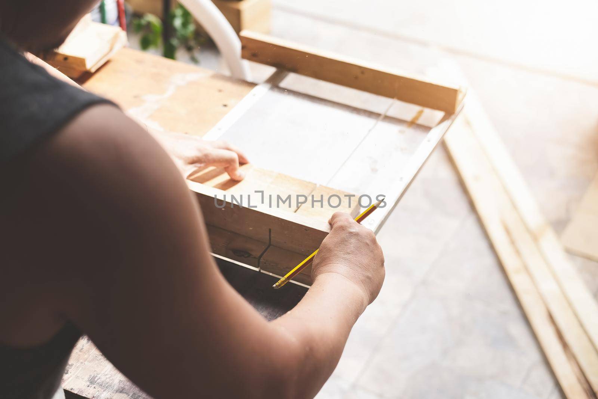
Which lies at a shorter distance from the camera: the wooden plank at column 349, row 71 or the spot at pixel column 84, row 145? the spot at pixel column 84, row 145
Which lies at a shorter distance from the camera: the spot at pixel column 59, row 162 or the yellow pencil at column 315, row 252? the spot at pixel column 59, row 162
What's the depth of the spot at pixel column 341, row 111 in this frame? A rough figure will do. 148 centimeters
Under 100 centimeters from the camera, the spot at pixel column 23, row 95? yep
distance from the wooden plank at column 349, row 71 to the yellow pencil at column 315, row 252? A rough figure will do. 44 centimeters
